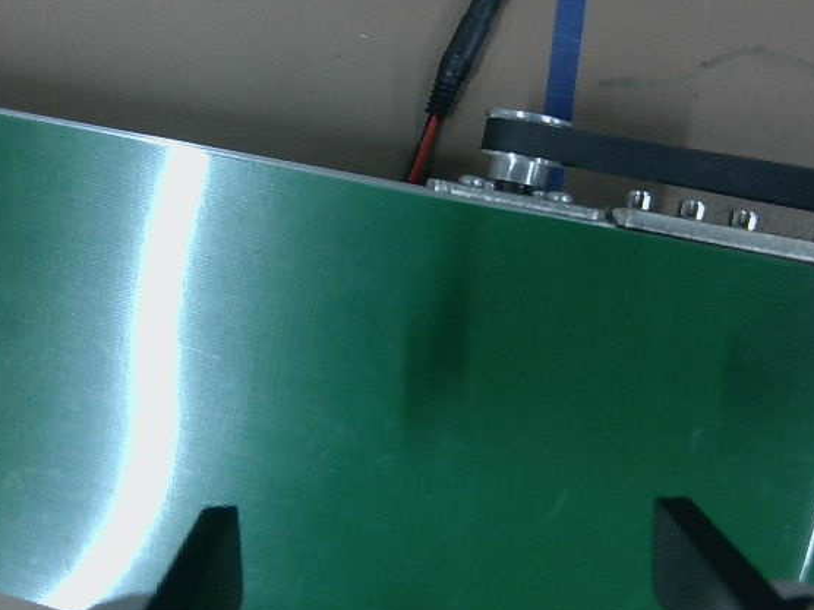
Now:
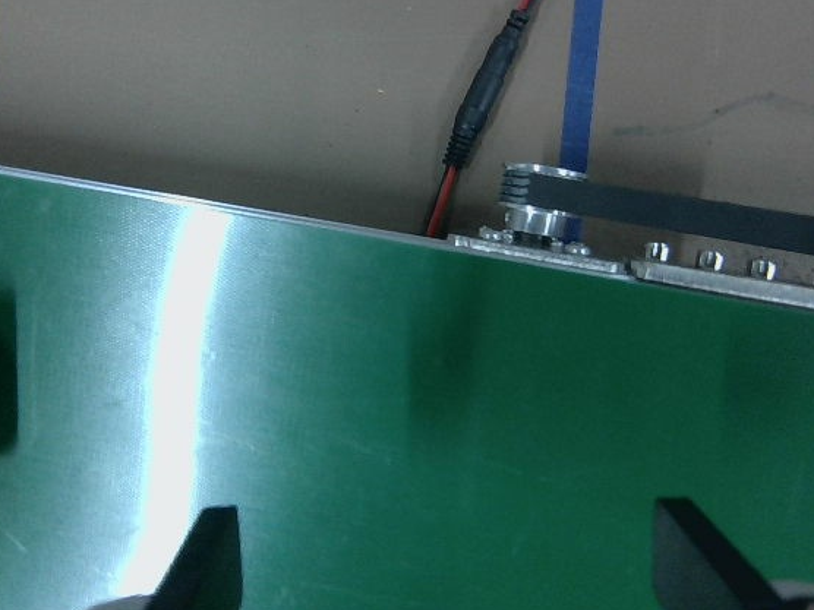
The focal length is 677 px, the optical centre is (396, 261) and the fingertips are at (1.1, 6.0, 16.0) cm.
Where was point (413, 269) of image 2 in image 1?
[397, 217]
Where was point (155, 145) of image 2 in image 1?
[132, 88]
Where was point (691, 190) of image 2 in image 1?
[676, 143]
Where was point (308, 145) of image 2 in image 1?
[290, 91]
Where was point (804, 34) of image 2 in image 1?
out of view
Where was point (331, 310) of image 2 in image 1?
[317, 265]
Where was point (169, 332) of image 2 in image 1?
[148, 295]
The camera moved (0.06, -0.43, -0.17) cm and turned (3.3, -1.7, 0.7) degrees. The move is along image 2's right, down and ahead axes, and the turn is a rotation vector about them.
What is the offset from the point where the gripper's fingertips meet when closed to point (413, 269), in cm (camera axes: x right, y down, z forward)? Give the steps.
Same point in image 1: (397, 217)
Lens distortion: small, but the shift is too small to rely on once the turn is undone
Depth by eye ≈ 19.1 cm
Right of the camera = (x - centre x) * depth / focal length = (413 - 396) * 19.1 / 677 = 0.5 cm
Down from the camera = (y - centre y) * depth / focal length = (269 - 261) * 19.1 / 677 = 0.2 cm
From the fingertips = (right, down, depth) - fingertips = (0.5, 0.2, 19.1) - (1.1, 6.0, 16.0) = (-0.6, -5.8, 3.1) cm
If I closed now, would that point be between the fingertips? no
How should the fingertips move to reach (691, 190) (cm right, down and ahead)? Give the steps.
Same point in image 1: (676, 143)
Lens distortion: small, but the shift is too small to rely on once the turn is undone
Depth by eye ≈ 24.4 cm
Right of the camera = (x - centre x) * depth / focal length = (691 - 396) * 24.4 / 677 = 10.6 cm
Down from the camera = (y - centre y) * depth / focal length = (190 - 261) * 24.4 / 677 = -2.6 cm
From the fingertips = (right, down, depth) - fingertips = (10.6, -2.6, 24.4) - (1.1, 6.0, 16.0) = (9.5, -8.6, 8.4) cm
If I closed now, would that point be between the fingertips? no
